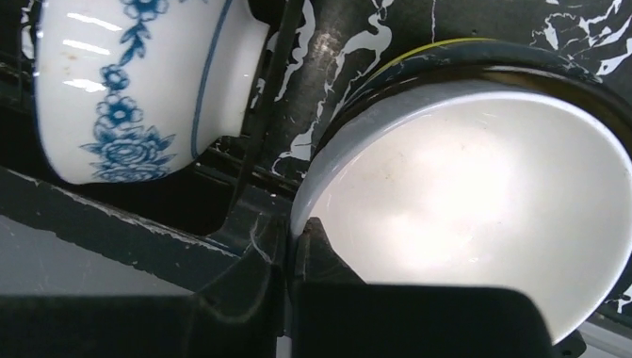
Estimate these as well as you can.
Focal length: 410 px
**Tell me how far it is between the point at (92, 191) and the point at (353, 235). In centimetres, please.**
Best guess: 15.3 cm.

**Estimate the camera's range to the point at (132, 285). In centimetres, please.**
Looks like 34.0 cm.

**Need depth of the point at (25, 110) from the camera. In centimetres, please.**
Roughly 26.6 cm from the viewpoint.

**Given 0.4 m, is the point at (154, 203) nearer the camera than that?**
yes

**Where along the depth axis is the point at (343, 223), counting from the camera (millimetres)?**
Roughly 159 mm from the viewpoint.

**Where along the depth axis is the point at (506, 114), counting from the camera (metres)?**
The depth is 0.134 m.

